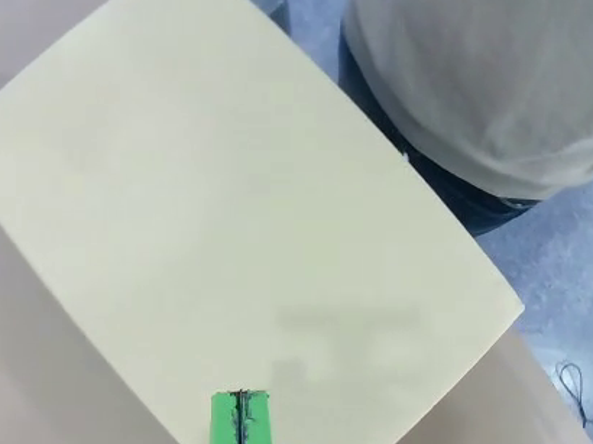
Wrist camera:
- lens-to-point (200, 10) distance: 32.2 centimetres
- point (6, 314) depth: 39.0 centimetres
- point (237, 269) depth from viewpoint: 29.6 centimetres
- distance point (25, 368) to point (185, 41): 29.2 centimetres
